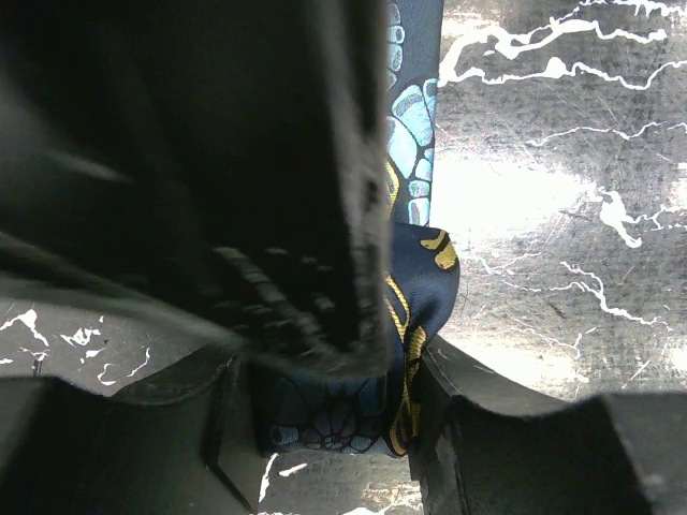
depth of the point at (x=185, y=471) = 6 cm
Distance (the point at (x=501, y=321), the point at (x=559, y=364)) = 3 cm
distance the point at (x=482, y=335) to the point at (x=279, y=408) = 8 cm
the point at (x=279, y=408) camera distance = 11 cm
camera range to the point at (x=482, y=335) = 16 cm
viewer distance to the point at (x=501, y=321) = 16 cm
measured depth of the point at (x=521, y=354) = 16 cm
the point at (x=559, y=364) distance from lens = 16 cm
